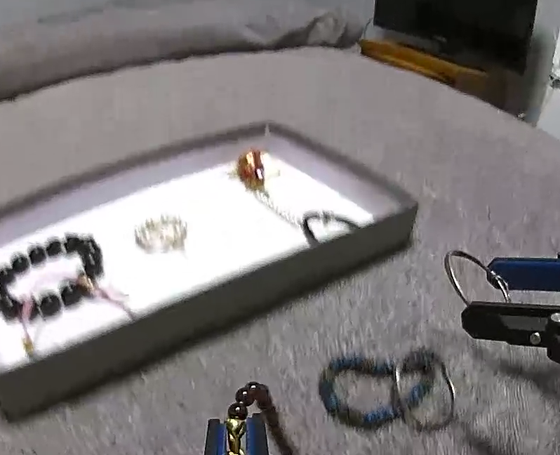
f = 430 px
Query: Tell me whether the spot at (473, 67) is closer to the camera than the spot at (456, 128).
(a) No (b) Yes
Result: (a) No
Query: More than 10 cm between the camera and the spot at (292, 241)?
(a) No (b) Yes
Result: (b) Yes
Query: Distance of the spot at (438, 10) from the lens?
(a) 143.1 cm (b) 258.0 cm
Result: (a) 143.1 cm
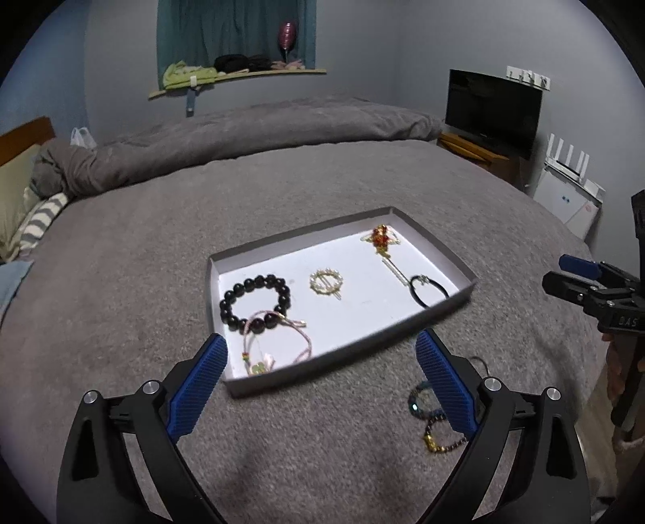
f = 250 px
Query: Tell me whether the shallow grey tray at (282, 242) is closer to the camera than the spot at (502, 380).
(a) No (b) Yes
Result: (a) No
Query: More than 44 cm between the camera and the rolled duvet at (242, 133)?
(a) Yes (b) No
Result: (a) Yes
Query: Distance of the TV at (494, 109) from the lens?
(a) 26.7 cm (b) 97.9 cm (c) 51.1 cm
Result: (b) 97.9 cm
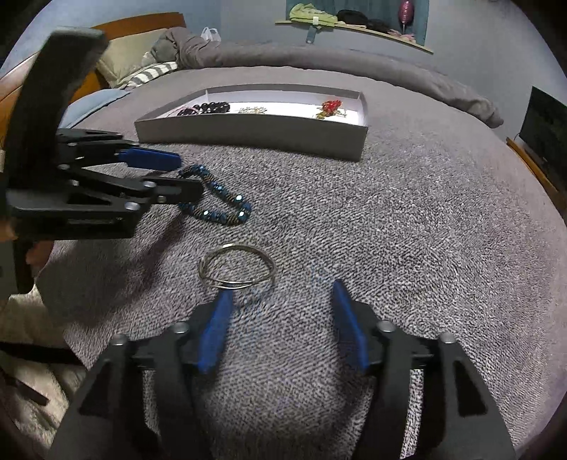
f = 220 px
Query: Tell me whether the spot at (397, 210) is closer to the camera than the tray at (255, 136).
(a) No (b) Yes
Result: (b) Yes
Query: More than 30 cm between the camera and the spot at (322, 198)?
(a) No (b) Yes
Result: (a) No
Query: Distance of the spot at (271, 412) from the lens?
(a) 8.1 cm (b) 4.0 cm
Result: (a) 8.1 cm
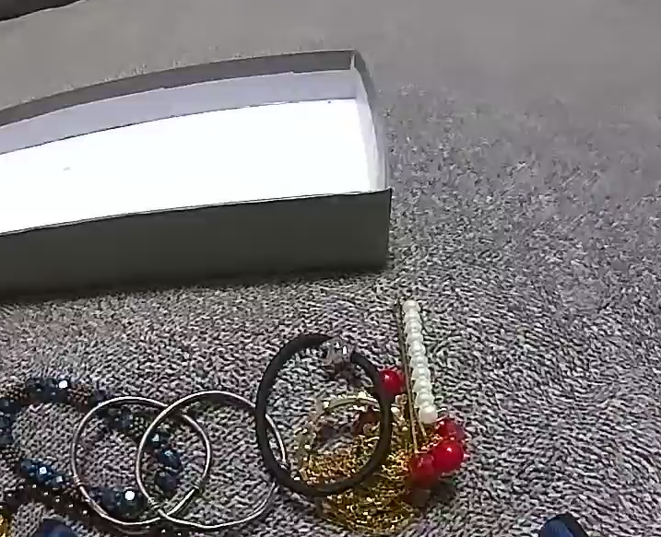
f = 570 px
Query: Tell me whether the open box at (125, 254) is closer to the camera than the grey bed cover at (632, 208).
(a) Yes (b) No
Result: (a) Yes
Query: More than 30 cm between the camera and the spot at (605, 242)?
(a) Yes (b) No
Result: (b) No
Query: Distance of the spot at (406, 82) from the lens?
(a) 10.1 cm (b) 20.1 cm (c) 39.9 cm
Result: (c) 39.9 cm
